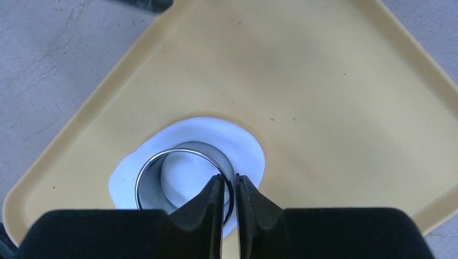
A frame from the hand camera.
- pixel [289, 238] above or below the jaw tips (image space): below
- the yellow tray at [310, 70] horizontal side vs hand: right
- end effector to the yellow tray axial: 0.05 m
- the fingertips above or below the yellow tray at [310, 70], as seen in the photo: below
